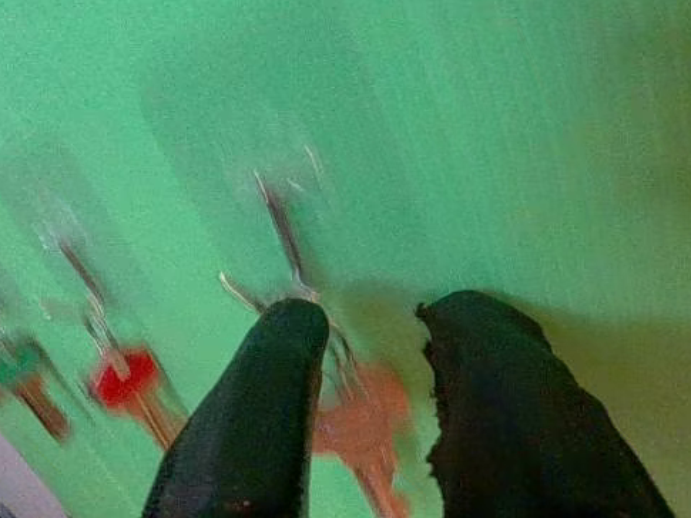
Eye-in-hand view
**Question:** Can you tell how far point column 291, row 322 is from the camera, in inches?
**Answer:** It's 3.6 inches away.

**Question:** What's the camera depth reading for the orange key at column 368, row 443, in inches?
**Answer:** The camera is 4.9 inches from the orange key at column 368, row 443.

**Question:** Find the distance between point column 171, row 366 and the camera. In inches, please.
**Answer:** It's roughly 6.7 inches from the lens.

**Question:** Checking: how far is point column 520, row 64 from my camera right now, in inches?
**Answer:** Looks like 2.8 inches.

